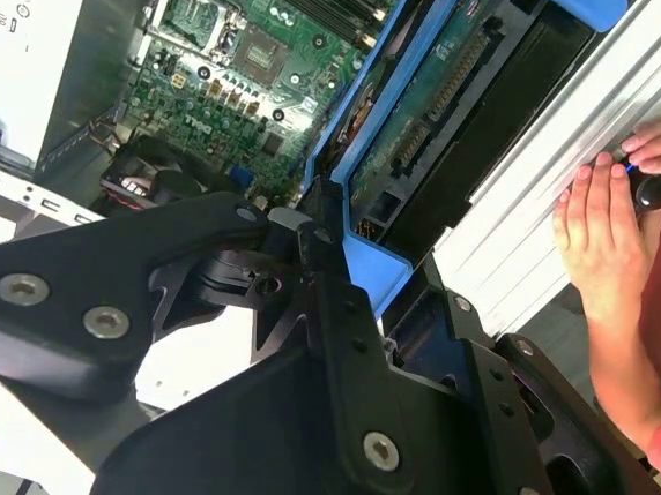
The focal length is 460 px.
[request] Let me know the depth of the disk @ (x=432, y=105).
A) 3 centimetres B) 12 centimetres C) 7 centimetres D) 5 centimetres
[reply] B) 12 centimetres
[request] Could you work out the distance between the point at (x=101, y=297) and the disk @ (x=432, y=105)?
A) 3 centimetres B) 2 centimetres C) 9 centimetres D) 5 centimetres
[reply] C) 9 centimetres
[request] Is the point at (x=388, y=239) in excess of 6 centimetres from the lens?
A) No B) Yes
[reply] B) Yes
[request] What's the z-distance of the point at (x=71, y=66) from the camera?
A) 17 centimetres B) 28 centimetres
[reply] B) 28 centimetres
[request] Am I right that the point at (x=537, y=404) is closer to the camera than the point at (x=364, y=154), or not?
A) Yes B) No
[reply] A) Yes
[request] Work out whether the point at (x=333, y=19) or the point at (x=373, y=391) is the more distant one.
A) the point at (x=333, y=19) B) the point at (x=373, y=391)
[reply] A) the point at (x=333, y=19)
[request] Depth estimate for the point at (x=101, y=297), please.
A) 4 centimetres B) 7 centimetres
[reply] B) 7 centimetres
